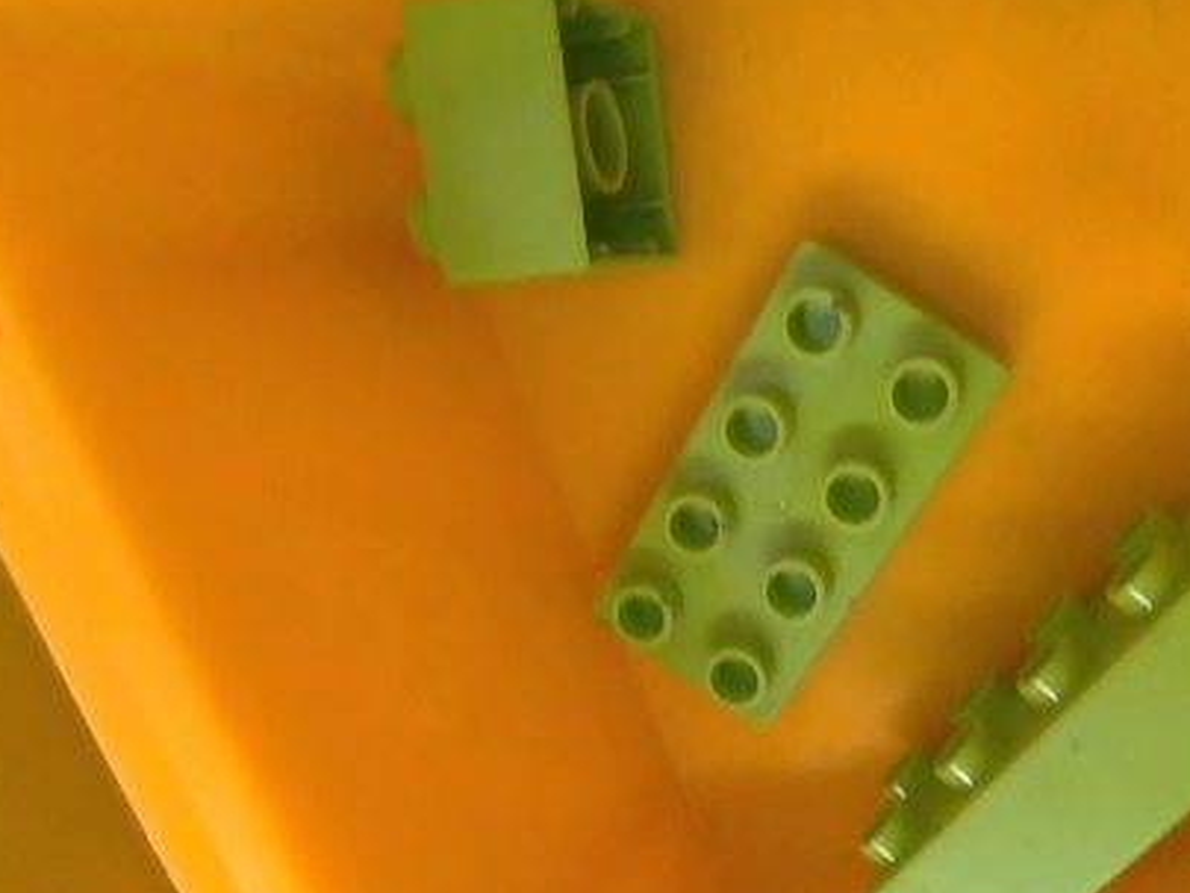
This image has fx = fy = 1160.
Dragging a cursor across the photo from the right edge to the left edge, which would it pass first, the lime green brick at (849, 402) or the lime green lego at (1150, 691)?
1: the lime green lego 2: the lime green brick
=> 1
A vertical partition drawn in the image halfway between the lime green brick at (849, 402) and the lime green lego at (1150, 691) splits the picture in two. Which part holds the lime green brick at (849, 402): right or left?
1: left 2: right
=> 1
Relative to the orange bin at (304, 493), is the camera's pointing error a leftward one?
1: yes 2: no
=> 2
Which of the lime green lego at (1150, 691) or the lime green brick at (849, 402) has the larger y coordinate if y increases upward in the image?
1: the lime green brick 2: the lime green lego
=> 1
